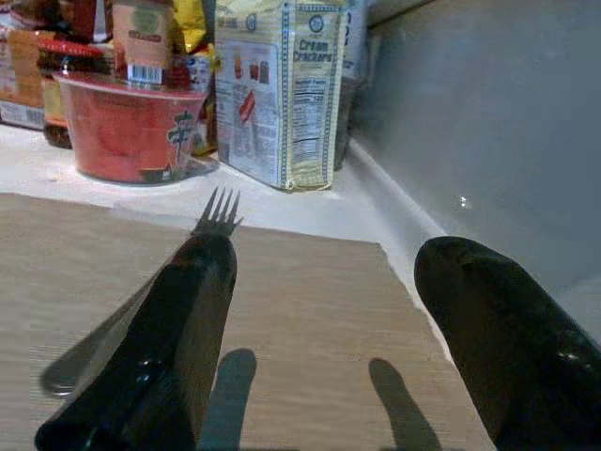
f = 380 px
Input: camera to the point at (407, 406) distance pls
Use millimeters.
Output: 159 millimeters
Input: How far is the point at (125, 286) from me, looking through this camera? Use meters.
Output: 0.201 meters
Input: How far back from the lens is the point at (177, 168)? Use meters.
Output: 0.367 meters
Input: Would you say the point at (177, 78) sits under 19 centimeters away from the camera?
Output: No
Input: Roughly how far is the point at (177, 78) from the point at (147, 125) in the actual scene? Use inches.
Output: 5.4 inches
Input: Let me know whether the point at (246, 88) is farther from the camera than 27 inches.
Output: No
